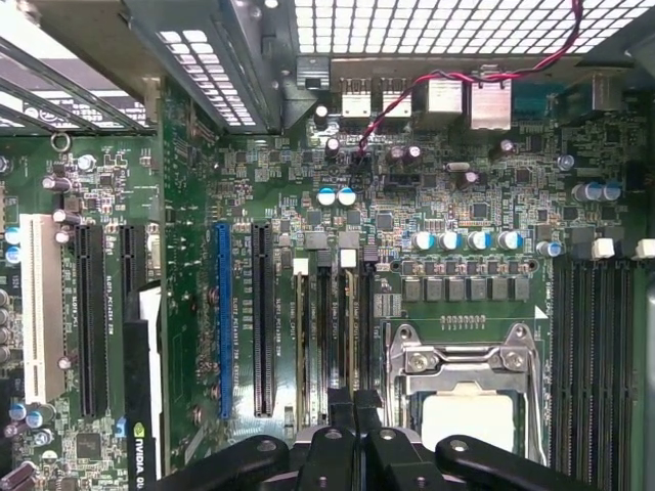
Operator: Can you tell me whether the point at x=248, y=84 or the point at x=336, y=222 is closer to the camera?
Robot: the point at x=248, y=84
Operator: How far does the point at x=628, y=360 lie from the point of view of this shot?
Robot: 193 mm
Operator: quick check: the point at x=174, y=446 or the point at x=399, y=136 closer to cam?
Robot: the point at x=174, y=446
